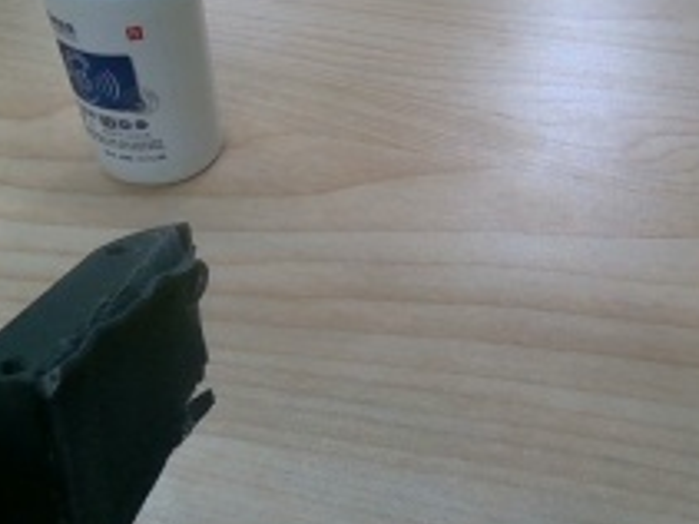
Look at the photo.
the spot at pixel column 366, row 38 camera depth: 219 millimeters
measured distance the spot at pixel column 564, row 495 to the spot at pixel column 250, row 137: 115 millimeters
viewer distance to the spot at pixel column 644, row 84: 203 millimeters
Euclidean distance the spot at pixel column 366, row 38 to the spot at pixel column 299, row 180: 67 millimeters
range the spot at pixel column 392, row 253 to the spot at pixel column 644, row 84: 102 millimeters
the spot at pixel column 299, row 180 observed depth: 176 millimeters
